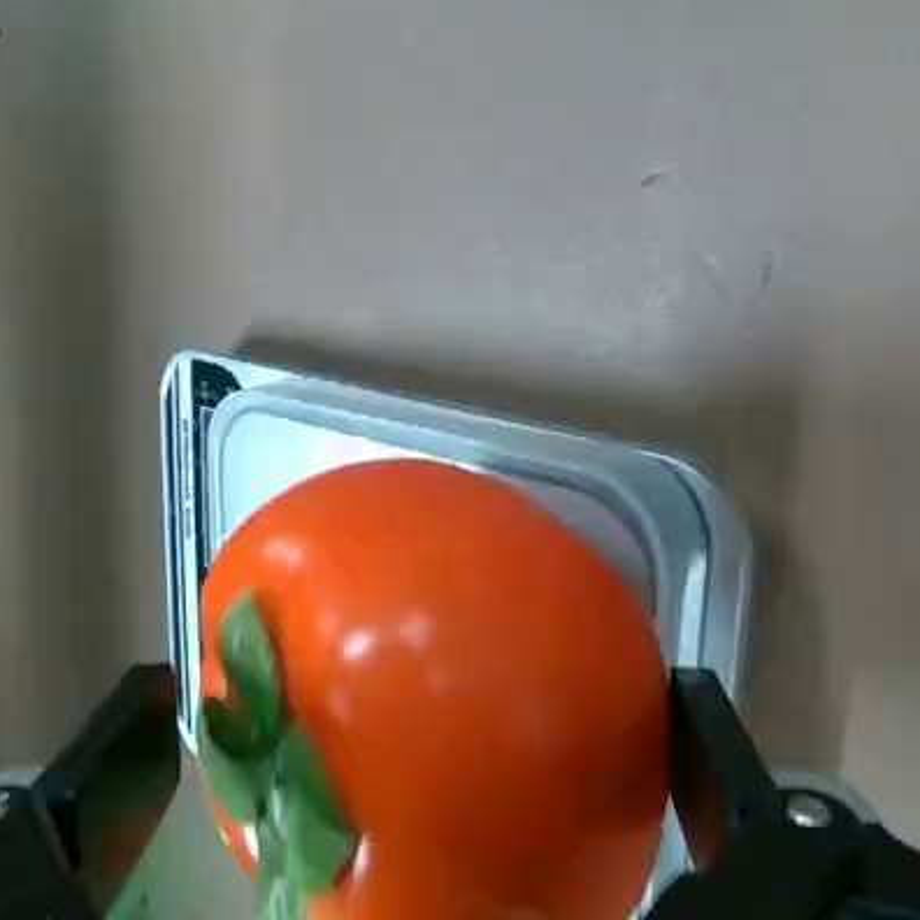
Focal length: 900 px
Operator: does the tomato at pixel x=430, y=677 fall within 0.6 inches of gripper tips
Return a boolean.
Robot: false
